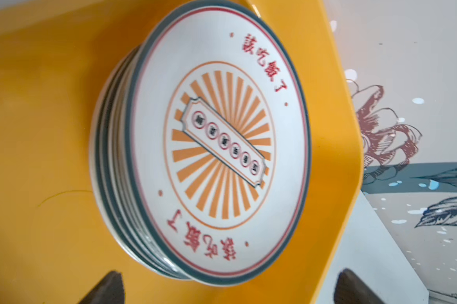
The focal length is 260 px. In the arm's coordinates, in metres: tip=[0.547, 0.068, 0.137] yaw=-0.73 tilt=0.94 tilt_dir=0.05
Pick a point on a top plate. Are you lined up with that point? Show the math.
Top plate: at (217, 130)
Spot straight below the gripper: (129, 243)
Offset right in the image ≈ 0.051 m
Offset up in the image ≈ 0.063 m
Image right, in the arm's axes = (cos(yaw), sin(yaw)) = (cos(-0.73), sin(-0.73)) = (0.745, -0.667)
Image up, in the arm's axes = (-sin(yaw), cos(yaw)) = (0.667, 0.745)
Move = offset right · image right + offset up · image up = 0.051 · (0.745, -0.667) + 0.063 · (0.667, 0.745) = (0.080, 0.013) m
New position = tip + move = (0.547, 0.068) + (0.080, 0.013) = (0.627, 0.081) m
Length of the move = √(0.080² + 0.013²) = 0.081 m
Lined up (within 0.02 m)? 0.081 ≥ 0.02, so no
